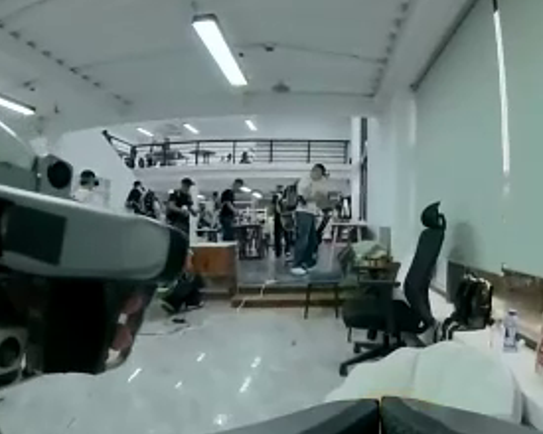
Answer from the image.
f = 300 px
### The point at [415, 113] from the point at [265, 409], distance, in meters? Format: JSON
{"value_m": 3.21}

### How far is the point at [463, 363] from me, looking through this camera, in meters? Format: JSON
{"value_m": 0.99}

### What's the z-distance of the point at [147, 77] from the camera, in meters? Format: JSON
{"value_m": 3.99}

### the point at [301, 129] further than 7.9 m from cam
Format: JSON
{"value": false}

### Which is nearest the camera out of the point at [265, 409] and the point at [459, 259]? Format: JSON
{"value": "point at [265, 409]"}

### I'd like the distance from the camera to the point at [461, 263]. I need it in meters. Format: JSON
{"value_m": 1.77}

### Estimate the distance from the camera to the point at [415, 113]. I need it in meters. Format: JSON
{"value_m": 3.03}

### Checking: how far is the point at [301, 129] from the point at [459, 259], in meters? Format: JSON
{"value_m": 3.92}

